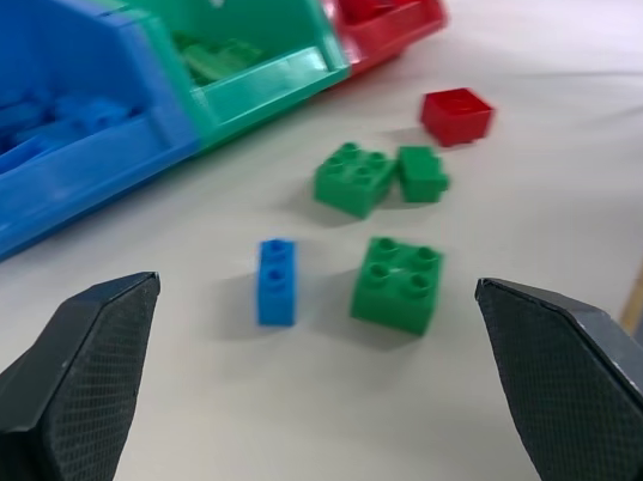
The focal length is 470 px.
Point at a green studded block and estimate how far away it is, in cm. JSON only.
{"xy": [424, 181], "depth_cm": 24.1}
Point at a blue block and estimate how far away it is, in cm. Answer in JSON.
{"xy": [278, 253], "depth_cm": 19.5}
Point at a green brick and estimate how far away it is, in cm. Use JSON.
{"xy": [398, 280], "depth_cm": 18.5}
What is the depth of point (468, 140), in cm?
28.2
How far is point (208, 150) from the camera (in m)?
0.281
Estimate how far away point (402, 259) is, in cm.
19.4
